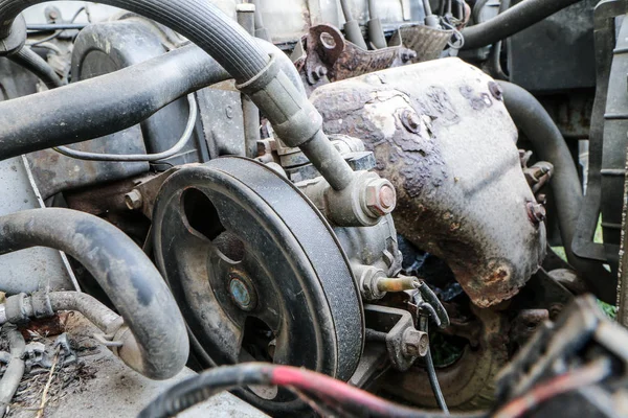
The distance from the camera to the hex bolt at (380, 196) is 502 mm.
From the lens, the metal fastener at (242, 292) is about 534 mm away.
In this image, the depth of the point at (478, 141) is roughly 658 mm.
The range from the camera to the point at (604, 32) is 716 mm.
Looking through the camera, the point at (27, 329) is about 529 mm away.
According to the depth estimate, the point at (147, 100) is 470 mm from the camera.
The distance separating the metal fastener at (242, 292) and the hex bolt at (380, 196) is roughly 121 mm.
